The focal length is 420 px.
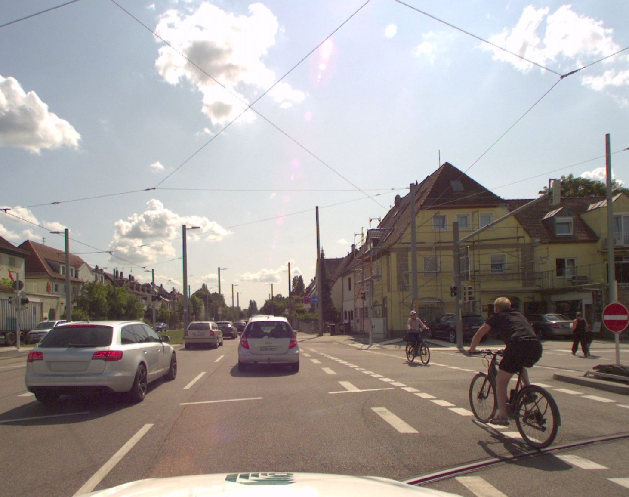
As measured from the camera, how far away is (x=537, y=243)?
31281 mm

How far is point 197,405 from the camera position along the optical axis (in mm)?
6562

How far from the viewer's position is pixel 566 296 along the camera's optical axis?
2915 centimetres

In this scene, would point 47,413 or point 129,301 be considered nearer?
point 47,413

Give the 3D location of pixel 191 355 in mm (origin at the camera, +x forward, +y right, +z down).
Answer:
(16196, -5078, 4302)

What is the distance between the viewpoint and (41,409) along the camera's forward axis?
5.82 meters

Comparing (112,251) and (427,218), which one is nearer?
(112,251)

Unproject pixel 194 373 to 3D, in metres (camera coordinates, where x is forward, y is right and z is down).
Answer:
(10.39, -3.21, 3.24)

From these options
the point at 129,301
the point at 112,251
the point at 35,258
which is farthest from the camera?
the point at 129,301

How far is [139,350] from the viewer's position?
7.04 meters

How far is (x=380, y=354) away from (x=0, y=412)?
46.8 ft

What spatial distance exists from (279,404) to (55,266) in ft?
205

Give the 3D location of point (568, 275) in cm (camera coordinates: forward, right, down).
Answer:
(3166, 1714, 209)

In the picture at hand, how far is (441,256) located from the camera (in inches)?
1203

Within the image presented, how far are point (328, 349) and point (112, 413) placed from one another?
15.6 m

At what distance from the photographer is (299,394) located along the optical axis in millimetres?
7610

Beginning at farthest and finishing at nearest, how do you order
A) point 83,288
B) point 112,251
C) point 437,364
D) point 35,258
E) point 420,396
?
point 83,288
point 35,258
point 112,251
point 437,364
point 420,396

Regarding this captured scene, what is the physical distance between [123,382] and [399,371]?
24.5 ft

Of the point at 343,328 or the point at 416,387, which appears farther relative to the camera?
the point at 343,328

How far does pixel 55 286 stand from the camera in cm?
5531

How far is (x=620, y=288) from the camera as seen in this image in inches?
1021

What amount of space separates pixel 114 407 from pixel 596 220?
34746 mm

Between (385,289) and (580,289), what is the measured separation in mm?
11427
